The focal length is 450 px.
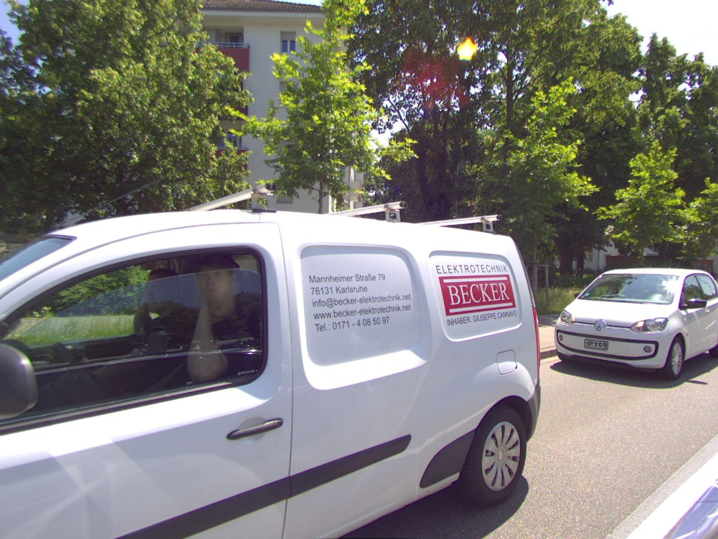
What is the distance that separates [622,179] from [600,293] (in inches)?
731

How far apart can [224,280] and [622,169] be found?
26.2 meters

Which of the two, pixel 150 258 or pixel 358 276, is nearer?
pixel 150 258

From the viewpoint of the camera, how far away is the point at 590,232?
81.0 feet

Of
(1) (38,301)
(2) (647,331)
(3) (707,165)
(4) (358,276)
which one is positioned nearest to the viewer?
(1) (38,301)

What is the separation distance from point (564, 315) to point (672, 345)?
144 cm

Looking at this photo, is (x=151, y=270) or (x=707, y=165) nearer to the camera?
(x=151, y=270)

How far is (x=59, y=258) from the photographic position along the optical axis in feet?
4.96

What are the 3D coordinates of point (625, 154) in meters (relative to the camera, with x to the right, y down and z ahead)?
(14.12, -5.87, 23.22)

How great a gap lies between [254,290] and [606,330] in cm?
579

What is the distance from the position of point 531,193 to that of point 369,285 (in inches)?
481

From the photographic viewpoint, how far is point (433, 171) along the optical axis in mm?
16118

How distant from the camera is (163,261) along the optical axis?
1.72 metres

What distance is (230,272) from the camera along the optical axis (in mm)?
2050

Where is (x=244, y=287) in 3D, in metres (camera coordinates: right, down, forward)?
(-0.52, 0.08, 2.05)

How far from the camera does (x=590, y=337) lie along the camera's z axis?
20.7ft

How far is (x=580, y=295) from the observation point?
7204mm

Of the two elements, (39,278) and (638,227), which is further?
(638,227)

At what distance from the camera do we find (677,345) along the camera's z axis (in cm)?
583

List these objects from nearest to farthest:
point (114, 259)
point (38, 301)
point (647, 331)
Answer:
point (38, 301) → point (114, 259) → point (647, 331)

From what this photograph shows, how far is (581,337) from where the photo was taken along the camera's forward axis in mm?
6415

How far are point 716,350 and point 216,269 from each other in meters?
8.61

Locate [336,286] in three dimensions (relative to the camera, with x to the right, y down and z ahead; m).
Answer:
(-0.11, 0.08, 2.14)
